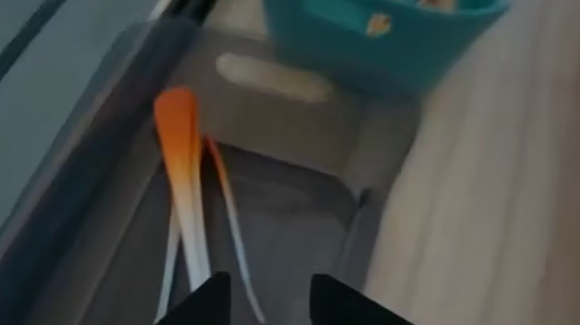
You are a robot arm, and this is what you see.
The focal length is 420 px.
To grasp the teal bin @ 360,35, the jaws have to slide right.
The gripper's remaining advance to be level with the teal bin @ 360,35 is 0.151 meters.
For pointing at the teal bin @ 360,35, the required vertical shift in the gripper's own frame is up.
